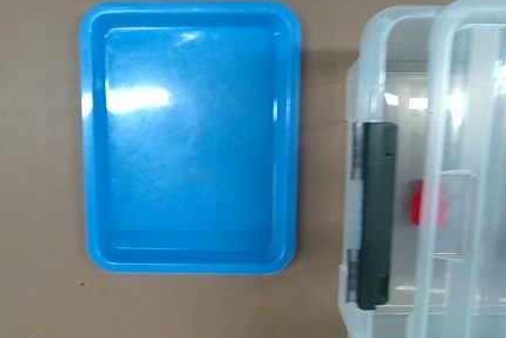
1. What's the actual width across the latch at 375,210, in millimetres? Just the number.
28
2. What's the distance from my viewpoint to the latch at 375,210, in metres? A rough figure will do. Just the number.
0.43
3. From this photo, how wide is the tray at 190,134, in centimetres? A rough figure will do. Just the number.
27
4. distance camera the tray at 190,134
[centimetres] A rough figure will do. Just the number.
59
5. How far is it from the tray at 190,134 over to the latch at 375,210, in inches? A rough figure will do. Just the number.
10
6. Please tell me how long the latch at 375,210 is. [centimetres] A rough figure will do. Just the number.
18
